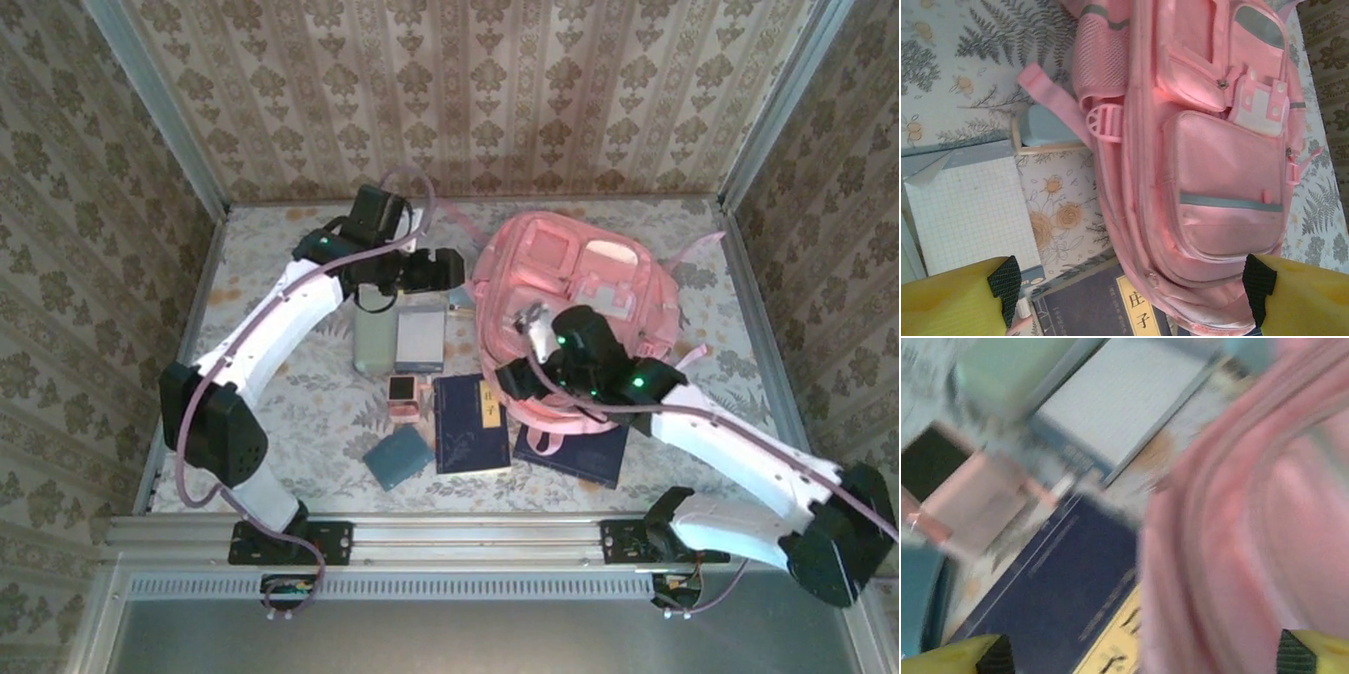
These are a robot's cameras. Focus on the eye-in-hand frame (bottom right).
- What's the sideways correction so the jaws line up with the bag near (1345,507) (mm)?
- 86 mm to the right
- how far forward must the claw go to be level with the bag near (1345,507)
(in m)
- 0.082 m
